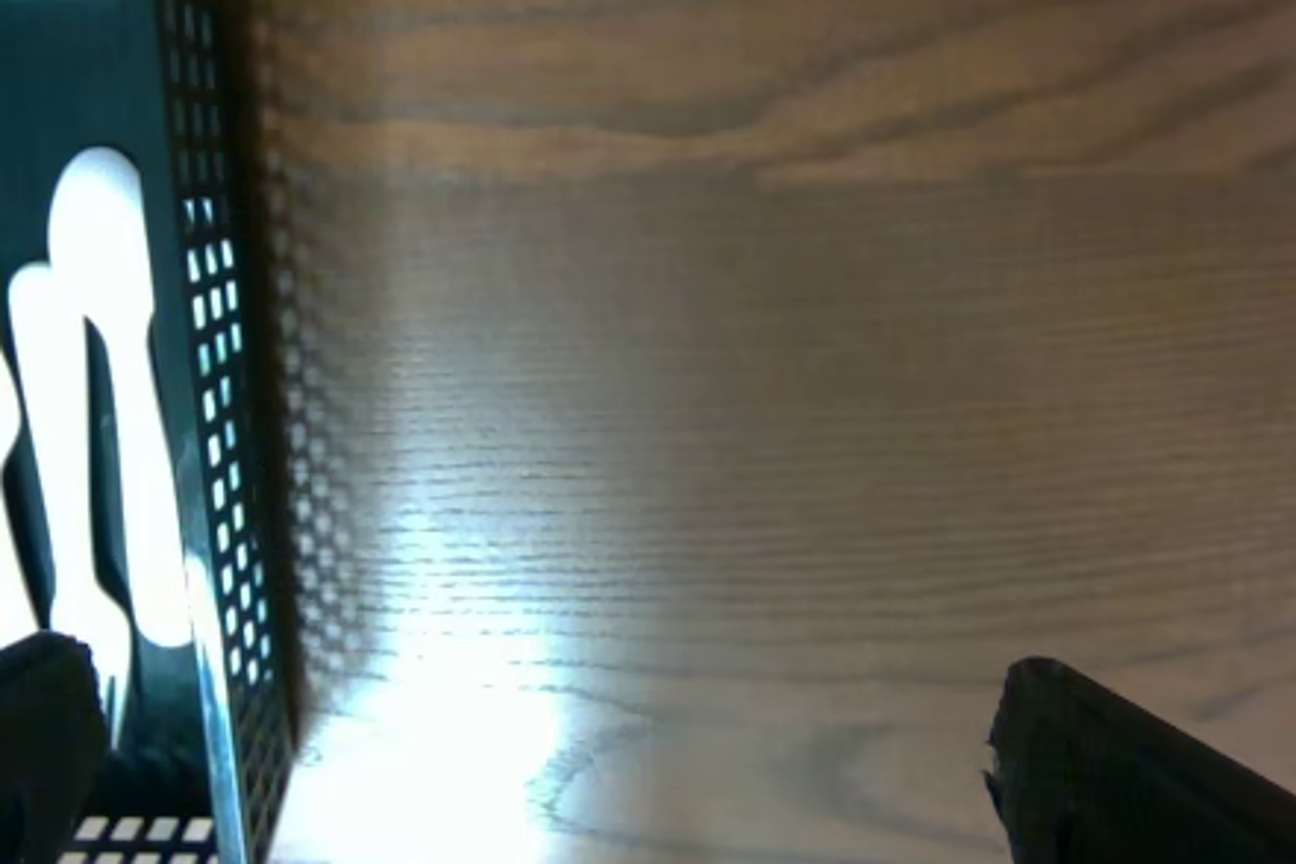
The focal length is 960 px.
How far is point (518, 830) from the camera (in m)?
0.335
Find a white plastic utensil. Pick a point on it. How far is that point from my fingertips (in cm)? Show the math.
Where the fingertips would meet: at (536, 722), depth ≈ 9.5 cm
White plastic utensil: at (98, 233), depth ≈ 28.3 cm
Forward = object depth − fingertip depth = 28.3 − 9.5 = 18.8 cm
Right of the fingertips ≈ -13.1 cm
Down from the fingertips ≈ -7.6 cm
Distance = √(forward² + right² + down²) = √(18.8² + (-13.1)² + (-7.6)²) = 24.1 cm
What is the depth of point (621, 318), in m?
0.294
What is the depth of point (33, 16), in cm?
27.6
